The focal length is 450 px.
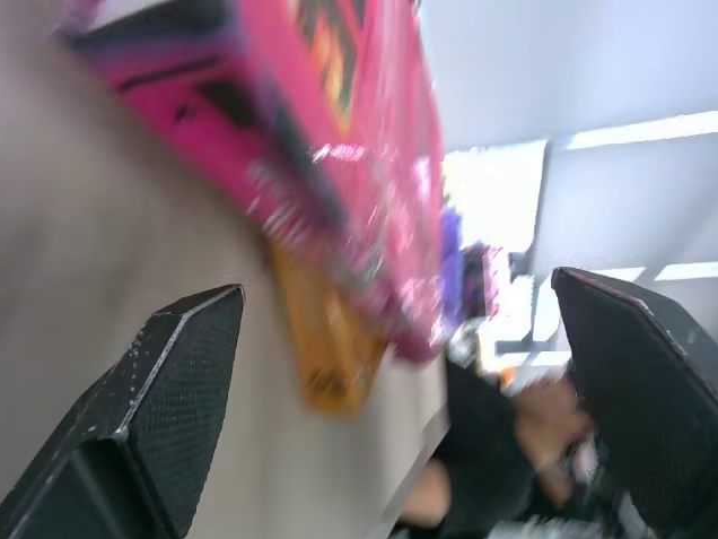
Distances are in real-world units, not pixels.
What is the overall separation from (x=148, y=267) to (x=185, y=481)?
0.165ft

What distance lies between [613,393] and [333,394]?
0.121 m

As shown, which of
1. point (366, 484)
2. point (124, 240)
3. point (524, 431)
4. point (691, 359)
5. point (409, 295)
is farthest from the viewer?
point (524, 431)

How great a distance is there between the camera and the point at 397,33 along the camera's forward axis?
0.154 meters

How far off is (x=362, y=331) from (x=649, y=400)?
12.8 cm

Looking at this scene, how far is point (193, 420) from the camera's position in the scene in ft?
0.239

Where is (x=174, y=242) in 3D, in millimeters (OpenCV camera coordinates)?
(-45, -7, 109)

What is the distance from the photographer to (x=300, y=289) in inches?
6.54

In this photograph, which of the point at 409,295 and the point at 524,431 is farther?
the point at 524,431

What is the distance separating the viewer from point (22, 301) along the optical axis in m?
0.072

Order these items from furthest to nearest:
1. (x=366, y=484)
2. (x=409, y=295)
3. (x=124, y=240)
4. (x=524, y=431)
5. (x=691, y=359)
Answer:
(x=524, y=431) > (x=366, y=484) > (x=409, y=295) > (x=124, y=240) > (x=691, y=359)

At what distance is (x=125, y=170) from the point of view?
9.5 centimetres

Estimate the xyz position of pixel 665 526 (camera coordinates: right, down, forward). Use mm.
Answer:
(44, 37, 64)

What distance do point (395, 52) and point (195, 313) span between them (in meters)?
0.118

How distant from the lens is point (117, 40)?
0.065m

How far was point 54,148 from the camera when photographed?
0.079 meters

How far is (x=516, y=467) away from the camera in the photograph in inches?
36.29

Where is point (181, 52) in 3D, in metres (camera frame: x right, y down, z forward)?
(-0.026, -0.031, 0.064)

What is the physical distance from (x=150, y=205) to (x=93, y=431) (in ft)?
0.194

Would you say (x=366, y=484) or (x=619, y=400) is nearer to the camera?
(x=619, y=400)

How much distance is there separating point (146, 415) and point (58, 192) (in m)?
0.047

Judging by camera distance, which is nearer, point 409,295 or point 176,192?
point 176,192

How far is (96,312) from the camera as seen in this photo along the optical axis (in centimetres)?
8.5
